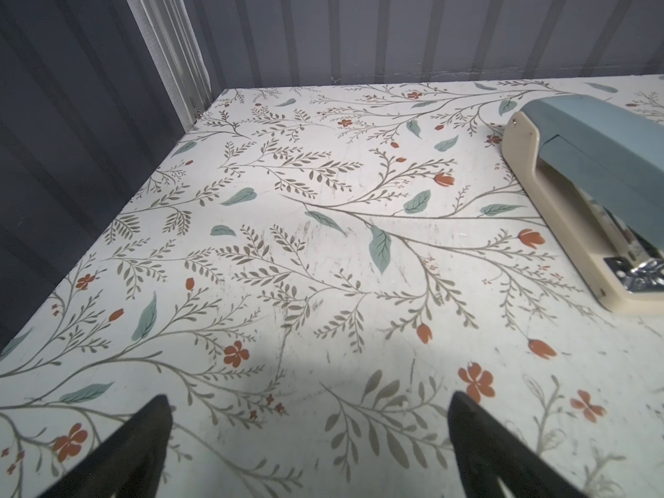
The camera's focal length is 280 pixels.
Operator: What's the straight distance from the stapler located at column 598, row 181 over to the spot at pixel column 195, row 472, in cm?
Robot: about 24.9 cm
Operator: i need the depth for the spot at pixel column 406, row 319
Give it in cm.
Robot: about 16.6 cm
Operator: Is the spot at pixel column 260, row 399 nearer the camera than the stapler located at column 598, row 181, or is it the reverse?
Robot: the spot at pixel column 260, row 399
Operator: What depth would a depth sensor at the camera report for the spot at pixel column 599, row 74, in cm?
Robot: about 33.5 cm
